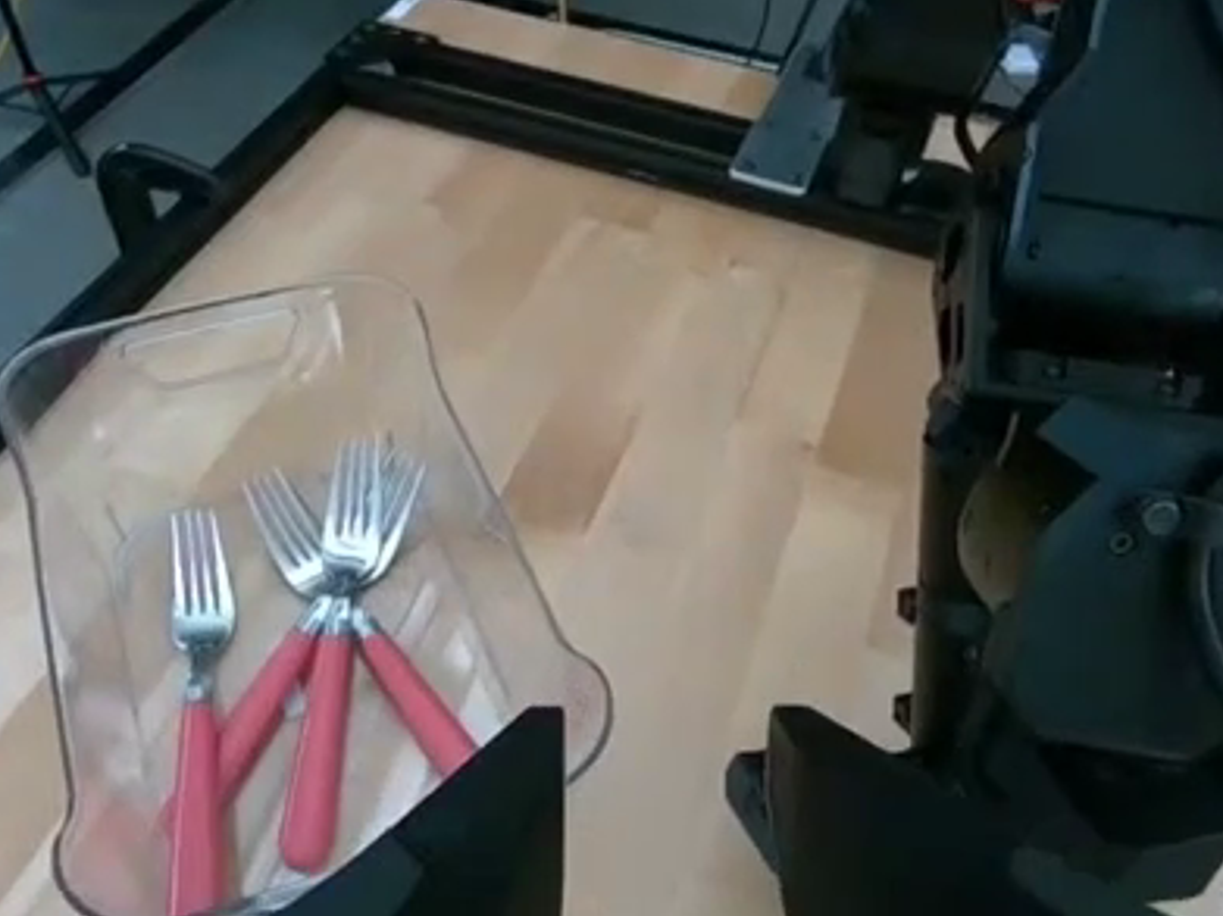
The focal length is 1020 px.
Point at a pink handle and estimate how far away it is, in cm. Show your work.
Location: (320, 748)
Opposite edges: (305, 871), (329, 634)
Span in pixels = sqrt((329 - 305)^2 + (871 - 634)^2) = 238 px
True span ≈ 9.8 cm
Distance from the camera = focal length * true span / span in pixels = 1020 * 9.8 / 238 = 42.0 cm
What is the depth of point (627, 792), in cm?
41.5
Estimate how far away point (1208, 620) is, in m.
0.221
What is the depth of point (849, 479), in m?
0.524
